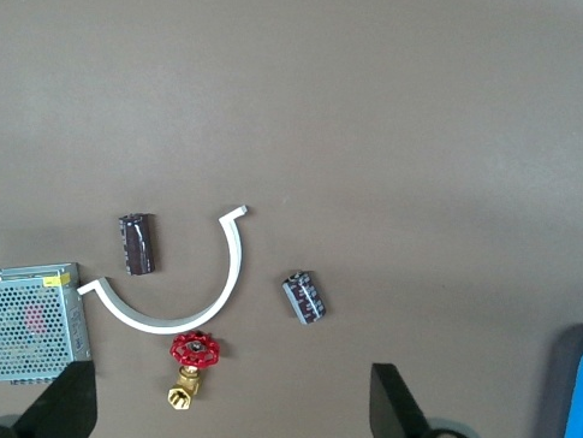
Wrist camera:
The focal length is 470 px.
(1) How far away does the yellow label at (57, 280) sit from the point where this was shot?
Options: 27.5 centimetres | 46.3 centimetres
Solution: 46.3 centimetres
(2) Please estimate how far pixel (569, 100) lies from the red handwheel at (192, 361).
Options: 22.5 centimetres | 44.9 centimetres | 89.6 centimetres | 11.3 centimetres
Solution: 44.9 centimetres
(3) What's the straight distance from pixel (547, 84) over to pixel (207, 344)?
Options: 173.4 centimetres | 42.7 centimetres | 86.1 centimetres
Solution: 42.7 centimetres
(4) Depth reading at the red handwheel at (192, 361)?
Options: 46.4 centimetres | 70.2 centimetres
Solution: 46.4 centimetres
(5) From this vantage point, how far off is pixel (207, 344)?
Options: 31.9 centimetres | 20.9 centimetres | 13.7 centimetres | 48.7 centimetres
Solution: 48.7 centimetres
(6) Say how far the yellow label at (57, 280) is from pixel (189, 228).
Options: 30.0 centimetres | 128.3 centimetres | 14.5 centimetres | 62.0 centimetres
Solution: 14.5 centimetres
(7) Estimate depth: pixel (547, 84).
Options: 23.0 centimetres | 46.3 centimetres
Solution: 46.3 centimetres
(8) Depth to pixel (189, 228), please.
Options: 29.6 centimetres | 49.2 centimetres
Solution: 49.2 centimetres
